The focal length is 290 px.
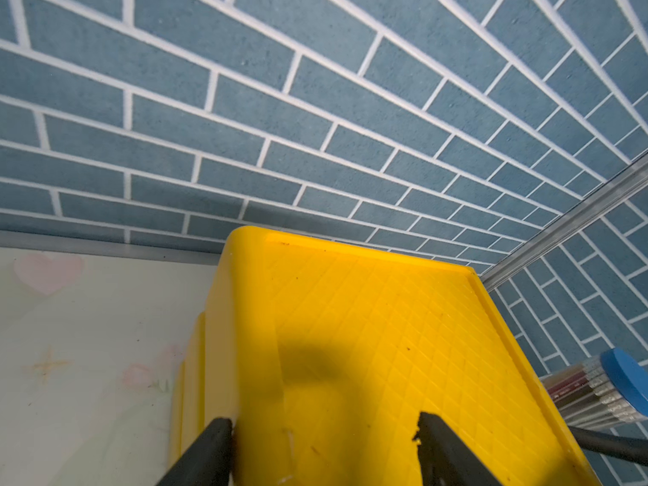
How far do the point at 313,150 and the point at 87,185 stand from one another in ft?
0.781

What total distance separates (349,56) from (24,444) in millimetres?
398

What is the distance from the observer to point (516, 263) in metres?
0.687

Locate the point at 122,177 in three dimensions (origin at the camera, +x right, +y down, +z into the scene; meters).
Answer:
(-0.210, -0.063, 0.302)

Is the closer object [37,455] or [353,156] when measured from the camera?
[37,455]

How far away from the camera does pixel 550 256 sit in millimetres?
646

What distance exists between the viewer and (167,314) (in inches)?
12.43

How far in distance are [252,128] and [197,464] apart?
11.11 inches

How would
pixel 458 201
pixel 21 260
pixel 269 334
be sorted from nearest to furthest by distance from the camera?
pixel 269 334 → pixel 21 260 → pixel 458 201

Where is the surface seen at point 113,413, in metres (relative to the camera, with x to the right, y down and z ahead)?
(-0.185, 0.140, 0.244)

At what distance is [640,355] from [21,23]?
900mm

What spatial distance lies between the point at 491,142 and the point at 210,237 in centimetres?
40.4

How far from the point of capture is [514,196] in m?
0.509

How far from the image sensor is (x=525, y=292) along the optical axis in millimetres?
679

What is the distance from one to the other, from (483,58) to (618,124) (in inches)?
12.14

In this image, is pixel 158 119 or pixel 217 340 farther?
pixel 158 119

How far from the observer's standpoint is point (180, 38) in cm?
23.1

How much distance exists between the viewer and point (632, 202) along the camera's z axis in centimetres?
54.8

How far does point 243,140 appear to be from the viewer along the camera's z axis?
304 millimetres

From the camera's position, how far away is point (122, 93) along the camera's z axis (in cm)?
24.8

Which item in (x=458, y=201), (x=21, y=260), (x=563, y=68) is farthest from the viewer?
(x=458, y=201)

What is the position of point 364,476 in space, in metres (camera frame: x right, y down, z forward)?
(0.014, 0.075, 0.095)

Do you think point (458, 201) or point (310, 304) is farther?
point (458, 201)
